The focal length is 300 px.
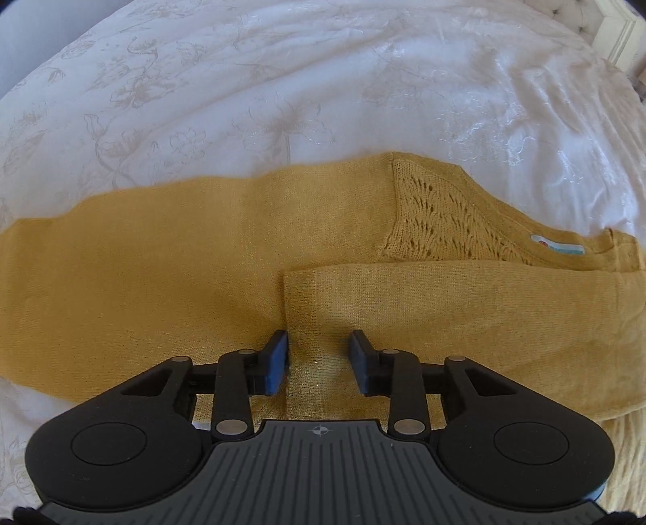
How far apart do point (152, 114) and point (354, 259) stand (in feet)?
0.683

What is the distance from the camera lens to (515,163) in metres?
0.207

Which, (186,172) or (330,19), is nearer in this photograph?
(186,172)

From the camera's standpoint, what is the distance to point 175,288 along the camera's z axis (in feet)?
0.473

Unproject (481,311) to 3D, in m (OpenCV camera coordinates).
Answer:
(0.091, 0.024, 0.149)

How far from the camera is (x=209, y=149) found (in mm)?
185

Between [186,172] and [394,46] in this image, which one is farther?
[394,46]

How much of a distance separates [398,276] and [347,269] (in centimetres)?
2.7

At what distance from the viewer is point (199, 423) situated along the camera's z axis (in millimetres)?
115

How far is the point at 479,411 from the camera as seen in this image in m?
0.060

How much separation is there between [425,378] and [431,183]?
5.22 inches

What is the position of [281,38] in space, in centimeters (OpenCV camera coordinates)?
(-4.2, -25.9, 26.0)

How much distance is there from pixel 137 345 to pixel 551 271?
25.9 cm

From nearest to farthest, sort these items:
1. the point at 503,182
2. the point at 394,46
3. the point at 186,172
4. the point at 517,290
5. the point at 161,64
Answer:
1. the point at 517,290
2. the point at 186,172
3. the point at 503,182
4. the point at 161,64
5. the point at 394,46

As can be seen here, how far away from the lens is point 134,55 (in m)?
0.243

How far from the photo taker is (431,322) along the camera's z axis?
147 mm

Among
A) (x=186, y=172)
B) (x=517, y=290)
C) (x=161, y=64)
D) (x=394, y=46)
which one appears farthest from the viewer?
(x=394, y=46)

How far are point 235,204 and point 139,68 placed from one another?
0.815 feet

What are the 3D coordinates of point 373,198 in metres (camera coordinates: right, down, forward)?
(0.032, -0.042, 0.173)

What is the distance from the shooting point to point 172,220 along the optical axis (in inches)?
6.23

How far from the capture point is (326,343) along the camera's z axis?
14.1 centimetres

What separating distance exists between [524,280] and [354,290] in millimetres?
112
